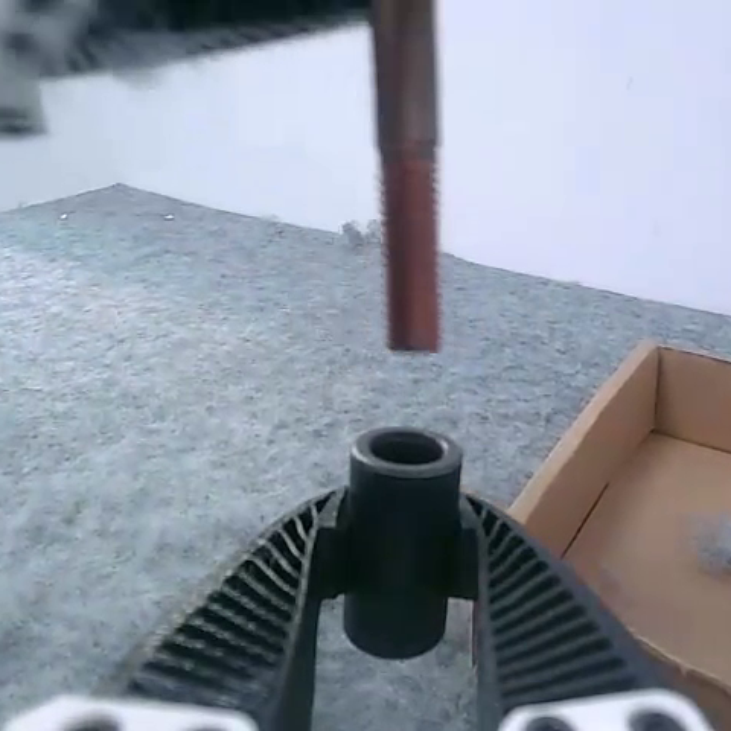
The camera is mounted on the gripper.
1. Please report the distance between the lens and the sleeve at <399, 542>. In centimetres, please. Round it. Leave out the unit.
11
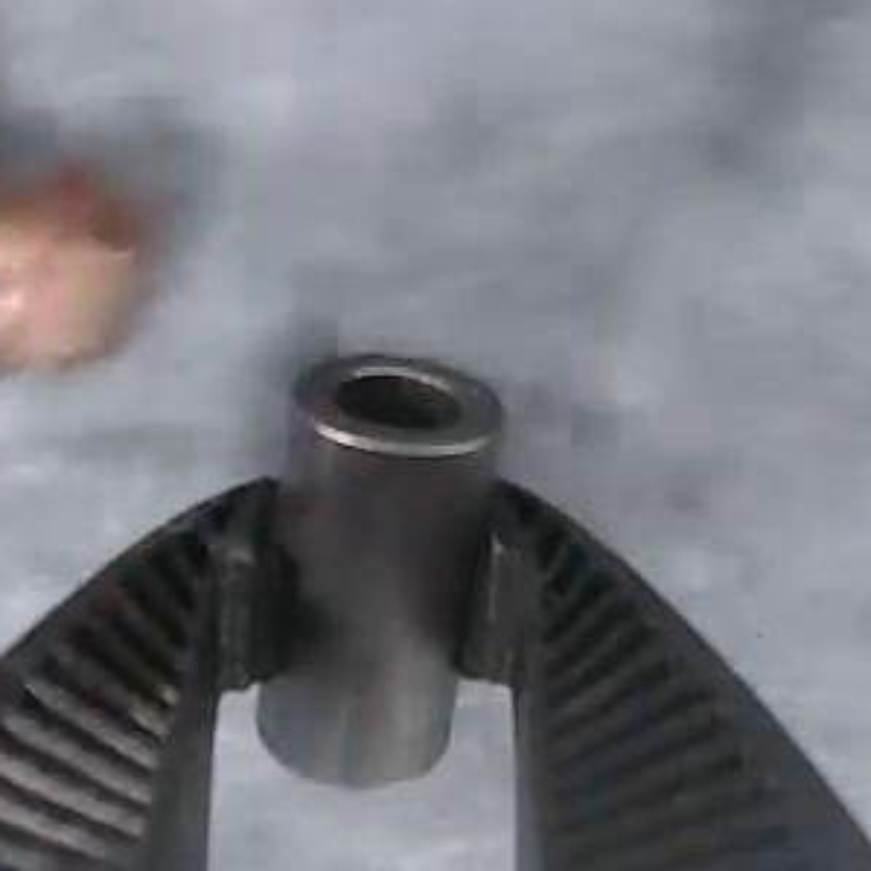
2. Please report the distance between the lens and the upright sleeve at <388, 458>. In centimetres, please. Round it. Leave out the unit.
11
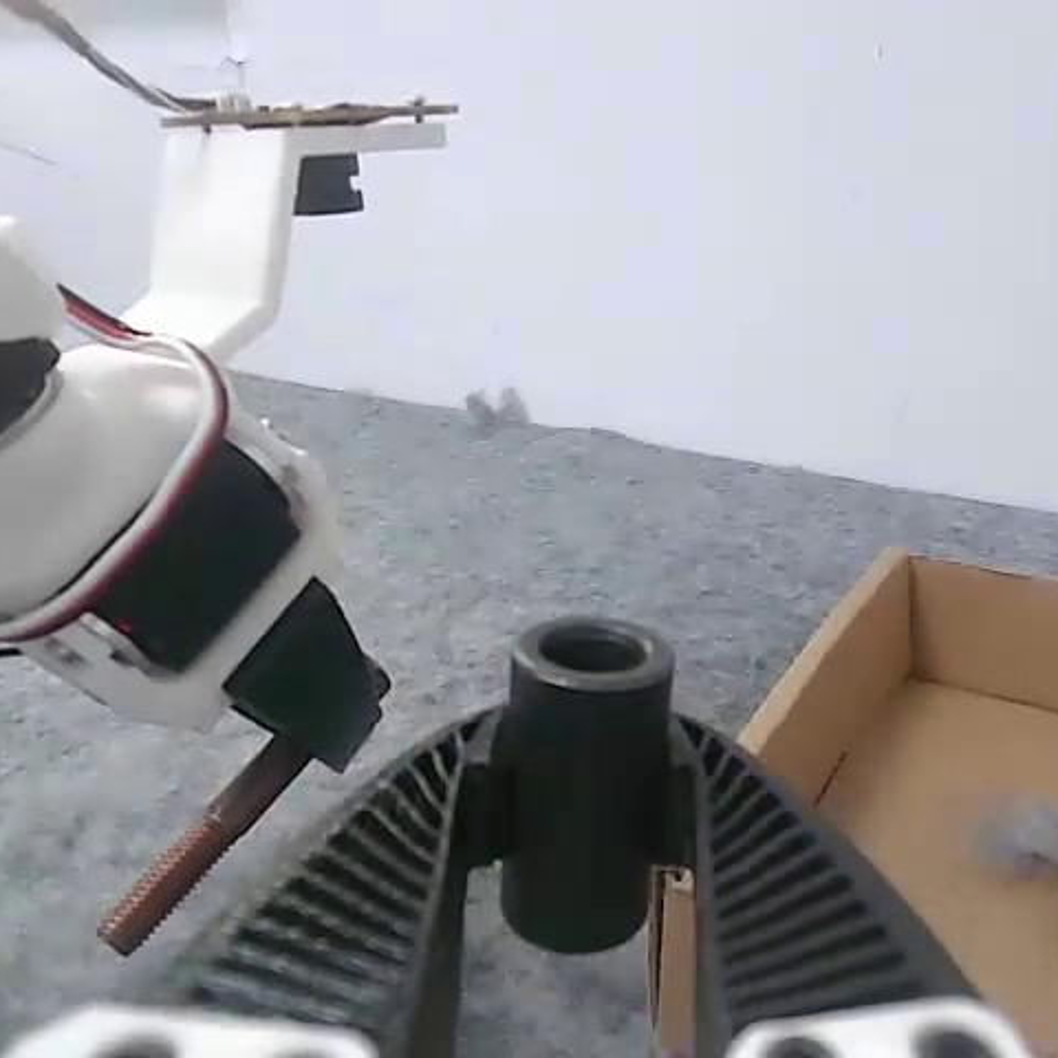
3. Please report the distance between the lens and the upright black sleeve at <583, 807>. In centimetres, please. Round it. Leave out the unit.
11
